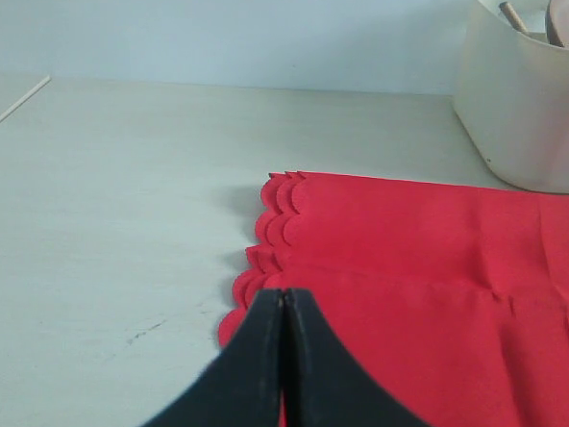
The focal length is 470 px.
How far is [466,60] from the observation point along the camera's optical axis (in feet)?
1.856

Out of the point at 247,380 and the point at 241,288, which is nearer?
the point at 247,380

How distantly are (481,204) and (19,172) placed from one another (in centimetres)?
45.3

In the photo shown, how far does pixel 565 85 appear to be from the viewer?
1.334ft

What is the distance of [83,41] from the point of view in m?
0.639

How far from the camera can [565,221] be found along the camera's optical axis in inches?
16.84

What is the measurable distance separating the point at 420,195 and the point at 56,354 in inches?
12.62

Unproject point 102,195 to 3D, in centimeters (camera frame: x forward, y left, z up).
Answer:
(45.6, 17.5, 1.7)

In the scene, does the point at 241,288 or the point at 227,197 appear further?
the point at 227,197

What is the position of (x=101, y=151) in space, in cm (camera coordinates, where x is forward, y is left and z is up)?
(52.0, 20.1, 6.8)

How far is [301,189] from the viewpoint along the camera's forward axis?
0.437m

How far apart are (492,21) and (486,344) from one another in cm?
33.2

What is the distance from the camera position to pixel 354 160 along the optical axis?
51.9 cm

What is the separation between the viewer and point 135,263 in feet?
1.260

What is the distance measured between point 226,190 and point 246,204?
0.099 ft

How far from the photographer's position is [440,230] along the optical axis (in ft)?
1.343

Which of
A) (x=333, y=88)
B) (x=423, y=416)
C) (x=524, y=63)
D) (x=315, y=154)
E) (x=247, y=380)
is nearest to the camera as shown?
(x=247, y=380)

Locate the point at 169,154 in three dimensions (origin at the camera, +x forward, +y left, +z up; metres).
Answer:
(0.519, 0.127, 0.065)

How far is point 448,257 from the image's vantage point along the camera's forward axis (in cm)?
38.8

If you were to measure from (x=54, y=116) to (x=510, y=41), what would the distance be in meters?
0.515

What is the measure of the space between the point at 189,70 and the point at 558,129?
460 mm

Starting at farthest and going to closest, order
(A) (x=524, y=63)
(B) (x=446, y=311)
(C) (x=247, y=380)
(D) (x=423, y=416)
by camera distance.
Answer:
(A) (x=524, y=63), (B) (x=446, y=311), (D) (x=423, y=416), (C) (x=247, y=380)

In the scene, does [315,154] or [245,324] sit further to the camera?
[315,154]
